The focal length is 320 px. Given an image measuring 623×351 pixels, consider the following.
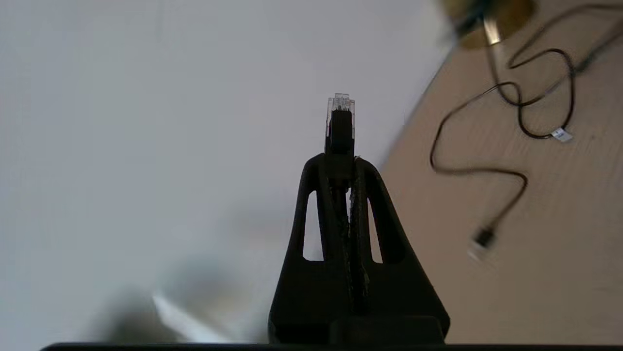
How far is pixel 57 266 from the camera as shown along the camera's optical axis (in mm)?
282

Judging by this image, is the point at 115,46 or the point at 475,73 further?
the point at 475,73

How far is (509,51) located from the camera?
40.9cm

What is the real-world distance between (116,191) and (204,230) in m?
0.09

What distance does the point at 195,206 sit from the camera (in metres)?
0.34

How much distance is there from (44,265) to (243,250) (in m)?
0.18

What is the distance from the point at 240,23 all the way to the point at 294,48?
0.07 m

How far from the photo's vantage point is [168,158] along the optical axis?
12.64 inches

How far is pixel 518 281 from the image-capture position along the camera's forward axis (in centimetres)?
25.6

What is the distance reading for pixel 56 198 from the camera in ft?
0.92

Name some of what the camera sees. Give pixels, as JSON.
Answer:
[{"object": "ethernet cable", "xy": [340, 131]}]

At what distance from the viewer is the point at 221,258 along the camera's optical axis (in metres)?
0.35

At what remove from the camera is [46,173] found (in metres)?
0.28

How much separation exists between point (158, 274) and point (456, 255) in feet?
0.97

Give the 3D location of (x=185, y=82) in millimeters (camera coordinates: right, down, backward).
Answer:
(-131, -100, -328)

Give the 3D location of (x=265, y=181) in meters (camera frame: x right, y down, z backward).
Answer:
(-0.054, 0.003, -0.375)

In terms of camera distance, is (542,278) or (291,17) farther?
(291,17)
